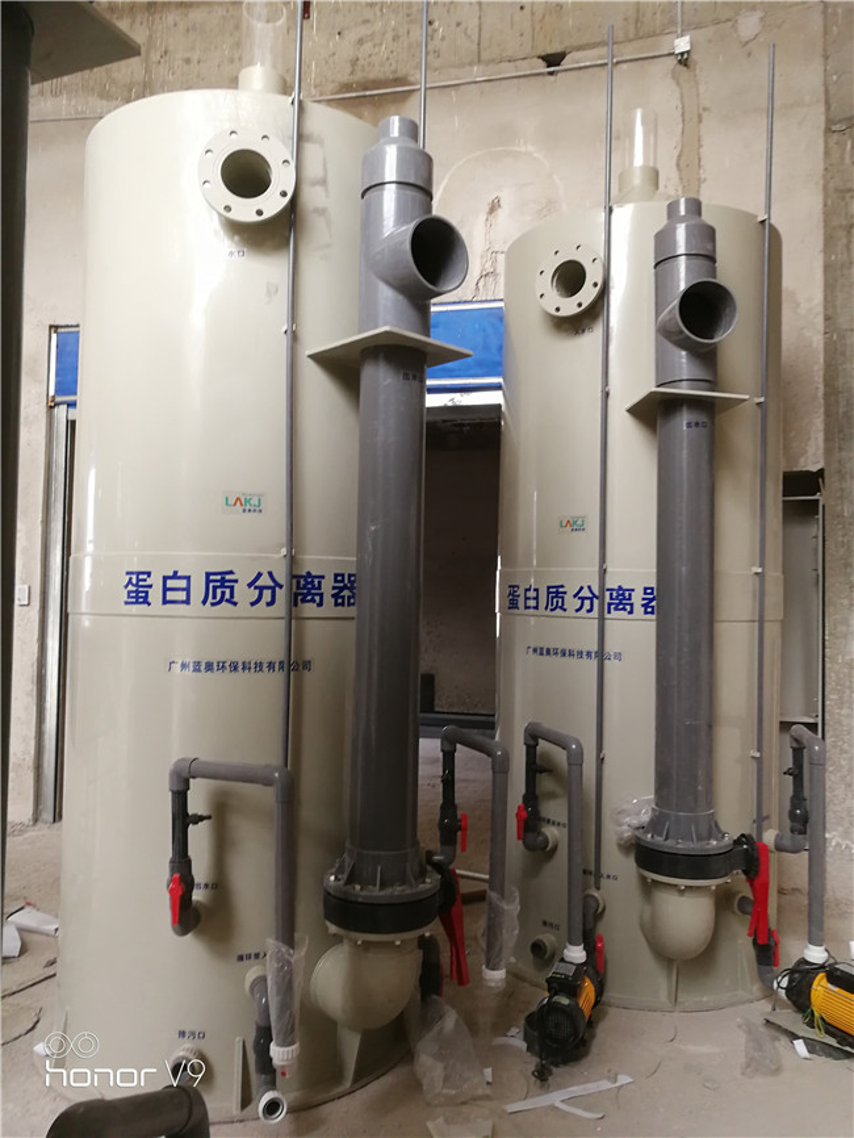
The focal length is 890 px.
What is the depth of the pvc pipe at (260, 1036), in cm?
249.1
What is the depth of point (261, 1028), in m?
2.450
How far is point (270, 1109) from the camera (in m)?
2.359
